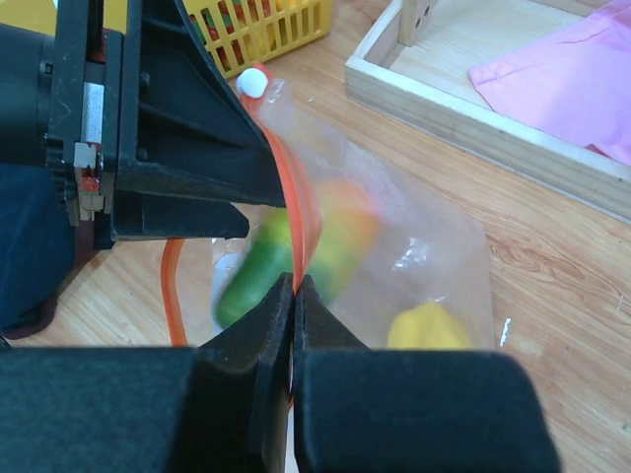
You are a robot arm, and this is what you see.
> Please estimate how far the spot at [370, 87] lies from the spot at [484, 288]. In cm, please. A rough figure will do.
About 23 centimeters
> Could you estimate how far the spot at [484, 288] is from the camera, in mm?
About 347 millimeters
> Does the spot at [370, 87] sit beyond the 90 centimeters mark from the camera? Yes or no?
No
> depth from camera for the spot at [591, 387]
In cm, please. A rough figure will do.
About 31 centimeters
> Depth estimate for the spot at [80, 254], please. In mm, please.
About 394 millimeters
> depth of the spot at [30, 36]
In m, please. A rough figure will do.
About 0.15 meters
